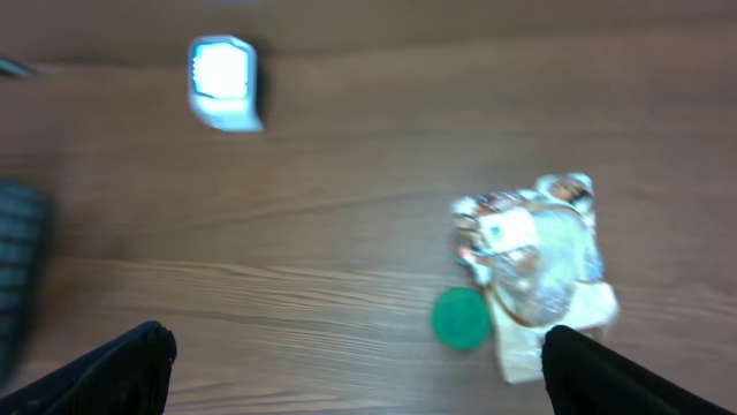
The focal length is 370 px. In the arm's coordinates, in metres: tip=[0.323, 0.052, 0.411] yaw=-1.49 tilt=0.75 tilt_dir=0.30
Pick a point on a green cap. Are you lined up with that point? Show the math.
Green cap: pixel (462, 322)
Spot straight below the gripper: (428, 325)
Gap right in the picture ~ 0.039 m
Gap up in the picture ~ 0.004 m
Picture right, in the arm's axes = (cos(yaw), sin(yaw)) = (cos(-1.49), sin(-1.49)) = (0.081, -0.997)
Picture up, in the arm's axes = (-sin(yaw), cos(yaw)) = (0.997, 0.081)
Move = gap right * picture right + gap up * picture up = 0.039 * (0.081, -0.997) + 0.004 * (0.997, 0.081) = (0.007, -0.039) m
Target = tip + move = (0.323, 0.052) + (0.007, -0.039) = (0.330, 0.013) m
Distance to move = sqrt(0.007**2 + (-0.039)**2) = 0.040 m
Lined up (within 0.02 m)? 0.040 >= 0.02, so no
